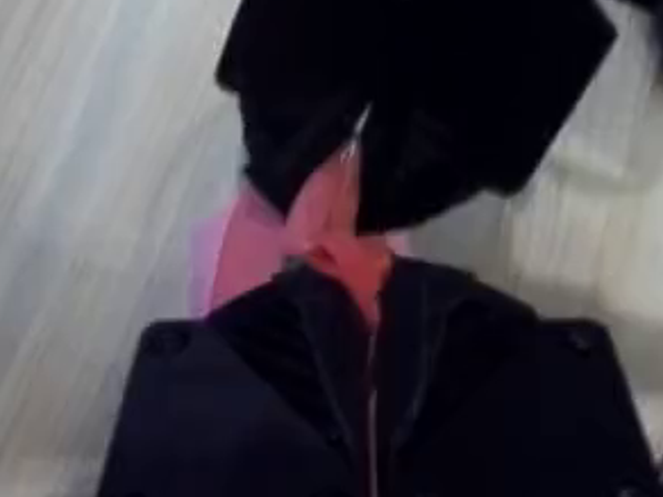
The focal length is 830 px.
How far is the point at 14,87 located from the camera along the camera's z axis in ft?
1.05

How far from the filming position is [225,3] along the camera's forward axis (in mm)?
333

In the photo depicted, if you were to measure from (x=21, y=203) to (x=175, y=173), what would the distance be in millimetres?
57

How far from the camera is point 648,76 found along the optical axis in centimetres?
33.8

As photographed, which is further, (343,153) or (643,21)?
(643,21)

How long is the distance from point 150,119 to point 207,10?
51 mm

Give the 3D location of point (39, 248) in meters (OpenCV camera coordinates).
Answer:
(-0.107, 0.000, 0.311)

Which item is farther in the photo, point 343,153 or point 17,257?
point 17,257

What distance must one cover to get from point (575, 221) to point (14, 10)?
0.23 meters

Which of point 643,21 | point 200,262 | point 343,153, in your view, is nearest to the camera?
point 343,153

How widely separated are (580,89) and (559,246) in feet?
0.42

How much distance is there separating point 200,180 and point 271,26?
0.422 ft

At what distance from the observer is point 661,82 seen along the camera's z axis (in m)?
0.34

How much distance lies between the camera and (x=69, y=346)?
30.5 centimetres

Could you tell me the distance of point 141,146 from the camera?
1.050 feet

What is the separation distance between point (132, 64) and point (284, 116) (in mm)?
127

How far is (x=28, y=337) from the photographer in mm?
305

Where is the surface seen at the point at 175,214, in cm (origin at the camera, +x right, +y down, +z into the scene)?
(-5.8, -1.3, 31.6)

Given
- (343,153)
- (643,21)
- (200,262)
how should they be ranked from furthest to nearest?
(643,21) > (200,262) > (343,153)

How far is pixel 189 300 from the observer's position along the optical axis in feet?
1.01

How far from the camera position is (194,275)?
1.015 feet

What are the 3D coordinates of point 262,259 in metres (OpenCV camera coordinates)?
(-0.021, 0.003, 0.260)
